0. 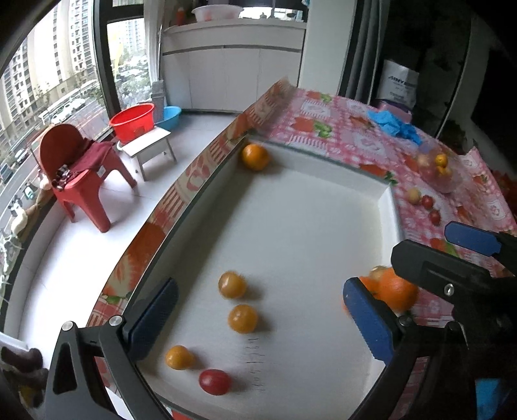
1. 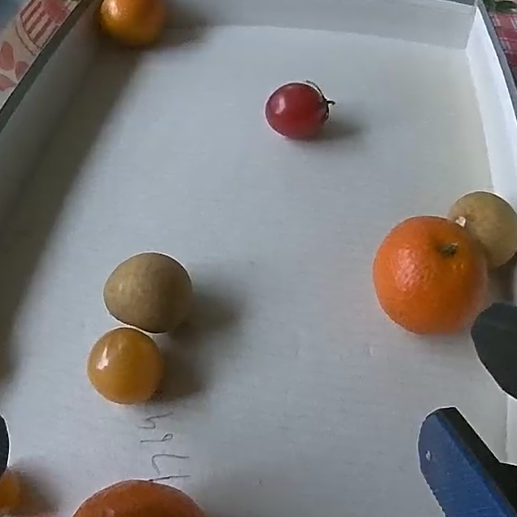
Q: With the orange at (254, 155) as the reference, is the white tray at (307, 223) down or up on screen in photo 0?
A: down
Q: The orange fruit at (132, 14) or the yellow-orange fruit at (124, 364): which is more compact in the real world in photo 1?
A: yellow-orange fruit
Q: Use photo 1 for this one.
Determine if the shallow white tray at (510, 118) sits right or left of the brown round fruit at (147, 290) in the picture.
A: right
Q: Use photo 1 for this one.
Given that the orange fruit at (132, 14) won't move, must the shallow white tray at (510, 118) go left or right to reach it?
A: left
